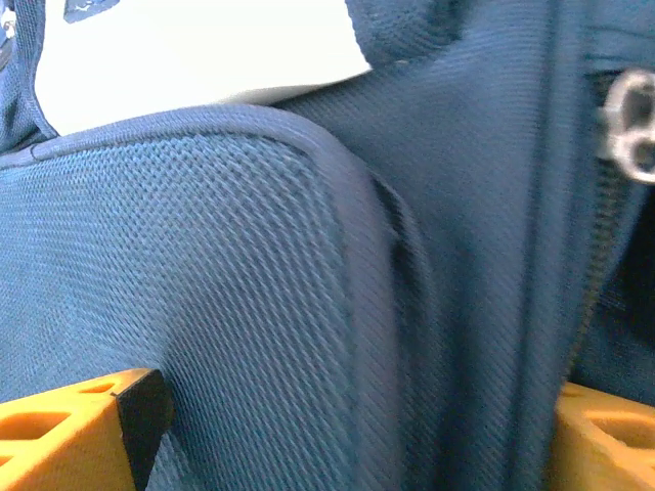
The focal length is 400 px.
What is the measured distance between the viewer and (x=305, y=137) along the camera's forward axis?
0.248ft

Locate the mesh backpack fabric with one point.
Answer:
[225,266]

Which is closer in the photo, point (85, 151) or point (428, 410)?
point (428, 410)

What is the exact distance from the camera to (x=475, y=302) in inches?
2.82

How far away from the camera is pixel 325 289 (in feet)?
0.236

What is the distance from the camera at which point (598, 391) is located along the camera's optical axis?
7.8 cm

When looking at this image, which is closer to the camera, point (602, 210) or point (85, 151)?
point (602, 210)

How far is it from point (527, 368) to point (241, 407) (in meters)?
0.056

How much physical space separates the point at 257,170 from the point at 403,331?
0.042 m

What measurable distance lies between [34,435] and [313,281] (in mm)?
59

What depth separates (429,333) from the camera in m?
0.076

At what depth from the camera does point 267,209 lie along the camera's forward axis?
0.252ft

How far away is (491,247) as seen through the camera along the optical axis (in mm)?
70

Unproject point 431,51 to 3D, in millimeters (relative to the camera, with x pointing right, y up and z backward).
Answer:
(20, 37, -77)

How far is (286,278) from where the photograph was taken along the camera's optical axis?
76 millimetres

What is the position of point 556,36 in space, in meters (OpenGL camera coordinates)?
(0.038, 0.034, -0.065)

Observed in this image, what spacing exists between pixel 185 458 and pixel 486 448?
6.7 centimetres
